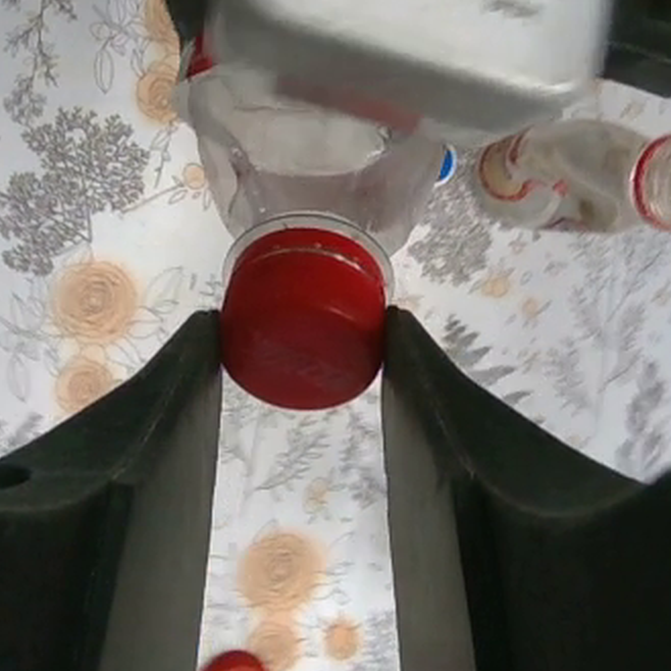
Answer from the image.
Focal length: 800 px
Prompt: If the gripper were lined up over the bottle @ x=588, y=176 but meant to reach the red cap @ x=302, y=313, which way should it shift in the image, left or right?
(A) left
(B) right
Response: A

Prompt: If the camera's view of one object were obstructed by the other after lining them up, which would be doing the obstructing, the bottle @ x=588, y=176 or the red cap @ x=302, y=313?
(A) the red cap
(B) the bottle
Response: A

Prompt: Suppose the red cap @ x=302, y=313 and the bottle @ x=588, y=176 switched positions. On which side of the red cap @ x=302, y=313 would the bottle @ x=588, y=176 then be, left or right?
(A) left
(B) right
Response: A

Prompt: Picture a shutter sliding down over the image from the top. Which gets covered first: the red cap @ x=302, y=313 or the bottle @ x=588, y=176?
(A) the red cap
(B) the bottle
Response: B

